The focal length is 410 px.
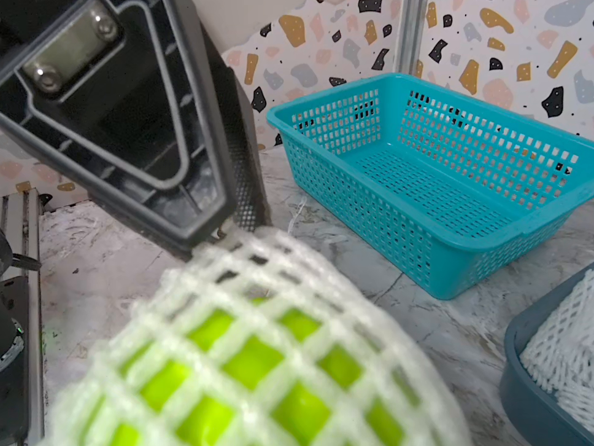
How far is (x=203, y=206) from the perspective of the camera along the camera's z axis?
9.7cm

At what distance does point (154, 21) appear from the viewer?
0.378 ft

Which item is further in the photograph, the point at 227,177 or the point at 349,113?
the point at 349,113

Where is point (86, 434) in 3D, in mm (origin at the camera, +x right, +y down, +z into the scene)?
(-34, 32, 64)

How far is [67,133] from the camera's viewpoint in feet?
0.366

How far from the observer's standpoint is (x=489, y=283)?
1.552 ft

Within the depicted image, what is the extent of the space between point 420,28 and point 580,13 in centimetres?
27.9

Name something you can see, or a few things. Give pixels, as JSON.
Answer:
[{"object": "foam net", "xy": [267, 269]}]

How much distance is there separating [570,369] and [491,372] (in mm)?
58

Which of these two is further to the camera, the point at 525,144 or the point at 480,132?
the point at 480,132

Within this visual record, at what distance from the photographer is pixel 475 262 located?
399 millimetres

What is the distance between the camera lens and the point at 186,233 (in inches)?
3.79

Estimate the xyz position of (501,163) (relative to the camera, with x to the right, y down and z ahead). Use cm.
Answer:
(26.5, -7.4, 57.4)

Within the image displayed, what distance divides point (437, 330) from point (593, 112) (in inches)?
16.12

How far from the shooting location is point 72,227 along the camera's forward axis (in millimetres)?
550

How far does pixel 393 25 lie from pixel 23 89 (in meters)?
0.812

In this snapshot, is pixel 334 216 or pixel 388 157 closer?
pixel 334 216

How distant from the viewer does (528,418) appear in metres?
0.328
